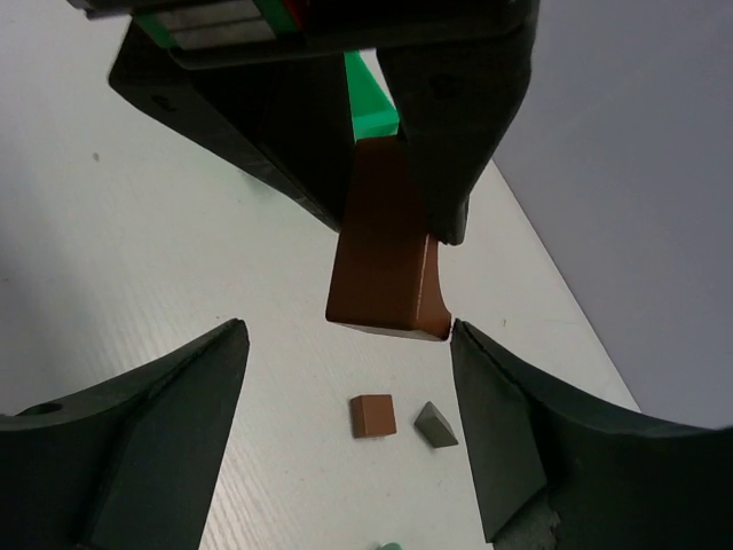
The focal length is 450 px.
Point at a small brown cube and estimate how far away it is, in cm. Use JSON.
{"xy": [371, 415], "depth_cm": 33.4}
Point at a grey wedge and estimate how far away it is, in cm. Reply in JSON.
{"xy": [434, 424], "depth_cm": 35.9}
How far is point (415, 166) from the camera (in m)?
0.096
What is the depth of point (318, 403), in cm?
32.8
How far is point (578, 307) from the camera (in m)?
0.605
